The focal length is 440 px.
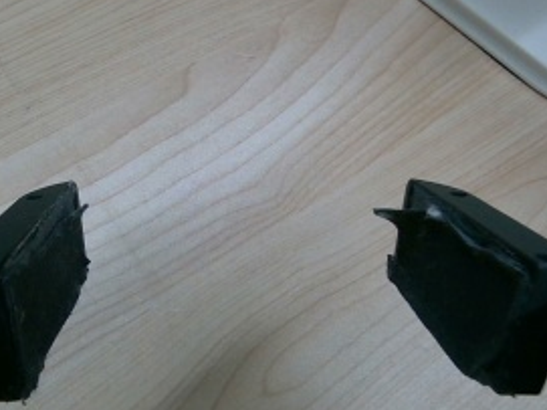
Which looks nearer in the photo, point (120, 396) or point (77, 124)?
point (120, 396)

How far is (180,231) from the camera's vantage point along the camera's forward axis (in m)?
0.164

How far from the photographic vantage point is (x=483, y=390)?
0.155 m

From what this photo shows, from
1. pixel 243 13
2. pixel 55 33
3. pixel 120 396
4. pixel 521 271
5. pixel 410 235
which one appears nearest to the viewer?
pixel 521 271

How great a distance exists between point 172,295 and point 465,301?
98mm

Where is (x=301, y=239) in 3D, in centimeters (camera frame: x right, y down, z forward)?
(1.0, 1.3, 17.0)

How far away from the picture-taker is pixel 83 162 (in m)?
0.170

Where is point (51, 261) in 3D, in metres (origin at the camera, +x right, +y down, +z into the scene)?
(-0.044, 0.011, 0.082)

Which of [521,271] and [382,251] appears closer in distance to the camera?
[521,271]

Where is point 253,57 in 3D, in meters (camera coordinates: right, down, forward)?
(-0.010, -0.069, 0.208)

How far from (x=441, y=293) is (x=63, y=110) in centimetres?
16.3

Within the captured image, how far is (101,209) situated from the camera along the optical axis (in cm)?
16.3

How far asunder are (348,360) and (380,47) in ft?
0.486

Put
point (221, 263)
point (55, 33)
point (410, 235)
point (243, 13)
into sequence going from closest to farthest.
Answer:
point (410, 235) < point (221, 263) < point (55, 33) < point (243, 13)

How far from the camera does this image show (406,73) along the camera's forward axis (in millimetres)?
216

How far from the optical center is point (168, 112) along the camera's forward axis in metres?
0.187

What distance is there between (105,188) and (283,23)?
121 millimetres

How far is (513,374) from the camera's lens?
82mm

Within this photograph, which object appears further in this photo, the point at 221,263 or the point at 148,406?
the point at 221,263

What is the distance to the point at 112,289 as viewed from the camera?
0.492 feet

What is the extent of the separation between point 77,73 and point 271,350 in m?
0.146

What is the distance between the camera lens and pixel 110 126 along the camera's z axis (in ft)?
0.591

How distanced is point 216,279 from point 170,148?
59 millimetres
